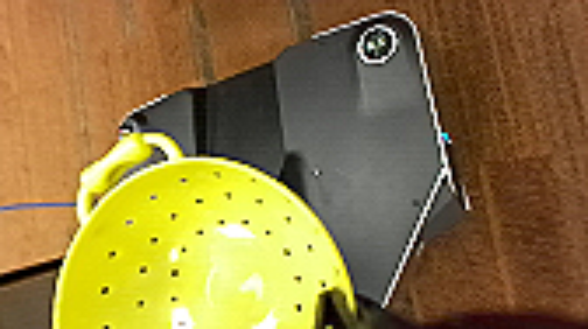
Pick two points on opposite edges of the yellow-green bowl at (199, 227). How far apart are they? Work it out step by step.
Actual size ≈ 10.1 cm
Endpoints: (82, 227), (323, 227)
Size in the image = 323 - 82 = 241 px
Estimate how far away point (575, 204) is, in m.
0.57
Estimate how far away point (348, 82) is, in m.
0.46
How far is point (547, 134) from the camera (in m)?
0.58
